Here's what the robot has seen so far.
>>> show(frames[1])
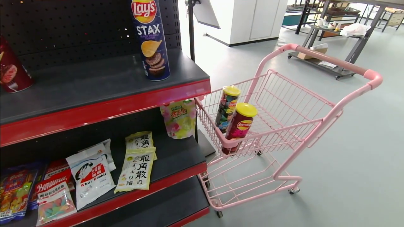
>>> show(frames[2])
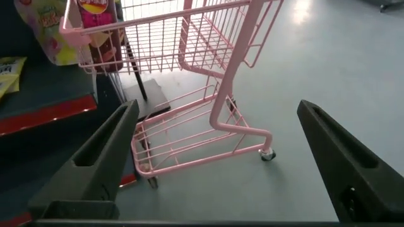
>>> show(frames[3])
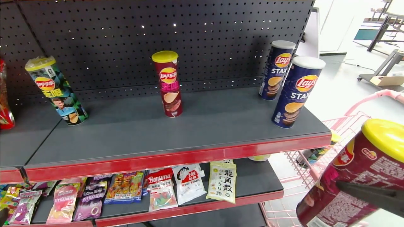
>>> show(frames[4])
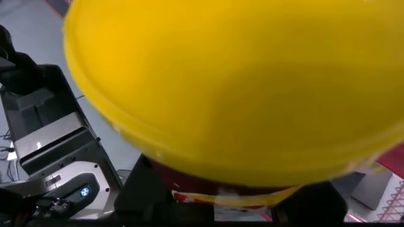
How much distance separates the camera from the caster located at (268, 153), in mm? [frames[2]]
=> 958 mm
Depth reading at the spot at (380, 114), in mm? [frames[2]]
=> 1200 mm
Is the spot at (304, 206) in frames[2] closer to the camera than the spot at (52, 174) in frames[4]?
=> No
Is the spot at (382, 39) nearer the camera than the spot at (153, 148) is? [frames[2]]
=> No
